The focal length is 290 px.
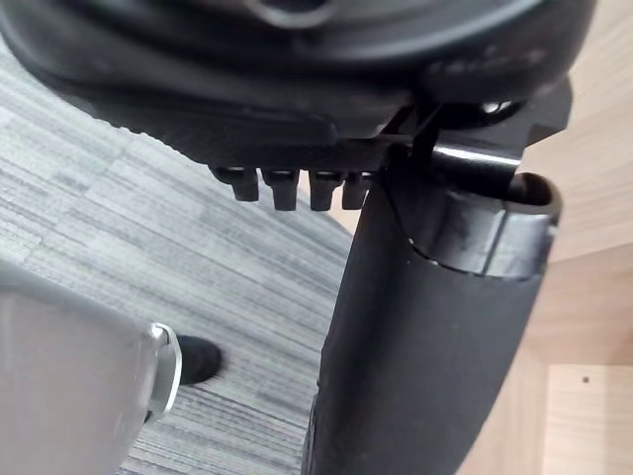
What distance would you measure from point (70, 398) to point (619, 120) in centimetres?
41.3

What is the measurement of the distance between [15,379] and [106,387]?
1.87 inches

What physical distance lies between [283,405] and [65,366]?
424 mm

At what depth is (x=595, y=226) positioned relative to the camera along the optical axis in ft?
1.052

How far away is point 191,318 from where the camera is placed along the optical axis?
0.472m

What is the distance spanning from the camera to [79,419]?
129mm

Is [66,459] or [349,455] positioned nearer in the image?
[349,455]

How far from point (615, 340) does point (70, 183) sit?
882mm

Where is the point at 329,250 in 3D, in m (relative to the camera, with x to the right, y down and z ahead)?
(0.004, -0.003, 0.604)

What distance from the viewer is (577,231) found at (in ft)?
1.102

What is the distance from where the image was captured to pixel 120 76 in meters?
0.040

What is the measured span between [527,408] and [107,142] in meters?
0.935

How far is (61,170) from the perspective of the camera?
458 mm

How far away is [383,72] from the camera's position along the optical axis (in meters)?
0.040

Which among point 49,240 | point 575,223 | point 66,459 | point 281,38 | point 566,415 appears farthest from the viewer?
point 566,415

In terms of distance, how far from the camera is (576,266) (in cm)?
37.0

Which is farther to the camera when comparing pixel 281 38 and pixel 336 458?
pixel 336 458

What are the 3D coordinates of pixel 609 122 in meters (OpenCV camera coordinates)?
(0.243, -0.112, 0.250)

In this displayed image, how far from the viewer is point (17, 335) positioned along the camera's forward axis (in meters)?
0.100

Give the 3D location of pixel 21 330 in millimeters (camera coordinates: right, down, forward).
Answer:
(-106, 27, 102)

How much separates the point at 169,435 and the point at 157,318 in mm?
167

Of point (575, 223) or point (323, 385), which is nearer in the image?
point (323, 385)

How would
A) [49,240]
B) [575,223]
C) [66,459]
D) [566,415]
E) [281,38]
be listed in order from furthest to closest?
1. [566,415]
2. [49,240]
3. [575,223]
4. [66,459]
5. [281,38]
